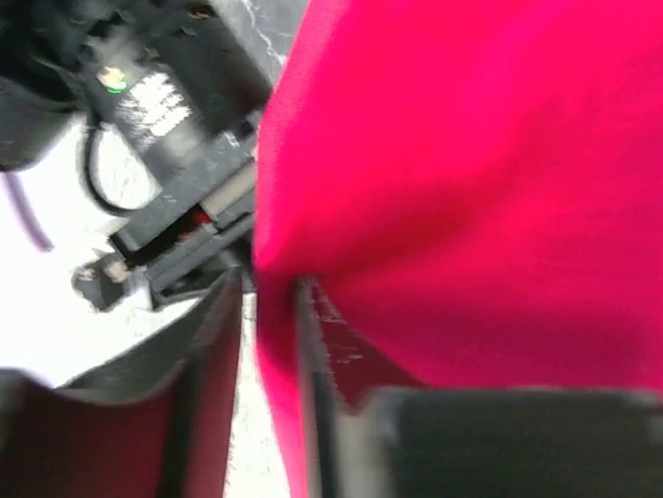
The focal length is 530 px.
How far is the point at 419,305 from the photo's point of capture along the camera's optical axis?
6.26 inches

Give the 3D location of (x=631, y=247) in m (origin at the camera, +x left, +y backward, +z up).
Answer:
(-0.082, -0.151, 0.001)

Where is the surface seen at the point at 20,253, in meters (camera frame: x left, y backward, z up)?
(0.305, -0.491, -0.004)

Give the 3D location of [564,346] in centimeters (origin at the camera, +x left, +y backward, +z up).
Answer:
(-6.6, -15.6, -2.8)

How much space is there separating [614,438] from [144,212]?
16.1 cm

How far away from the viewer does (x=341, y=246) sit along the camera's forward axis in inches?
5.71

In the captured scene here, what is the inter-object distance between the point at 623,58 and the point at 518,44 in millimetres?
28

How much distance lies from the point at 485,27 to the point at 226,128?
83mm

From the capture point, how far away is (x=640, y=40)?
0.473ft

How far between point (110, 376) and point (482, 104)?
12.0 cm

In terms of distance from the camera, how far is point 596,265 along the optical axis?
154 mm

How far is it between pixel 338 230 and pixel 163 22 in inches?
3.58

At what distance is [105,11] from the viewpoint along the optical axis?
157mm

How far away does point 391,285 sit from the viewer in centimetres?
15.8

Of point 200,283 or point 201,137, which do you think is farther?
point 200,283

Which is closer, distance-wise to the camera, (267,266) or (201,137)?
(267,266)

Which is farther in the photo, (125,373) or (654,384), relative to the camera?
(654,384)

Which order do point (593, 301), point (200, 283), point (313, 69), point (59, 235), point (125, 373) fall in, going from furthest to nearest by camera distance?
point (59, 235)
point (200, 283)
point (593, 301)
point (313, 69)
point (125, 373)

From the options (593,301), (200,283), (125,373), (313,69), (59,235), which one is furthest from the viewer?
(59,235)

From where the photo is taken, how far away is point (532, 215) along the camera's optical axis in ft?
0.52

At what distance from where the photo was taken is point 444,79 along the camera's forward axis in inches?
5.81

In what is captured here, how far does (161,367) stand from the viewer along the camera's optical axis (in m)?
0.08

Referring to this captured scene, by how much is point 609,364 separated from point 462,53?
9.6cm
